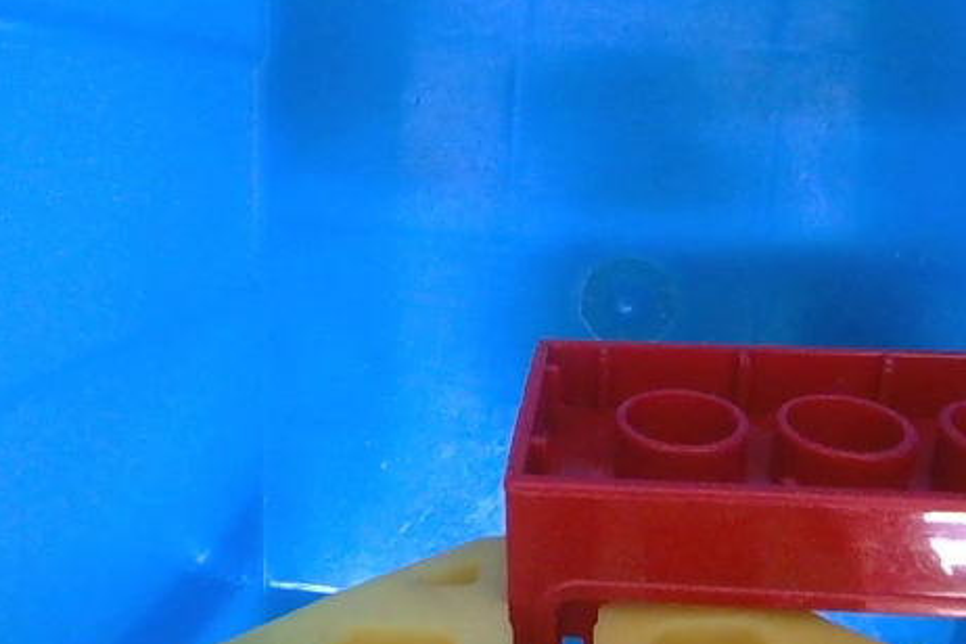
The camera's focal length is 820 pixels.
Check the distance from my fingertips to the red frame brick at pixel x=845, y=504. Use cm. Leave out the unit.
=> 4.0
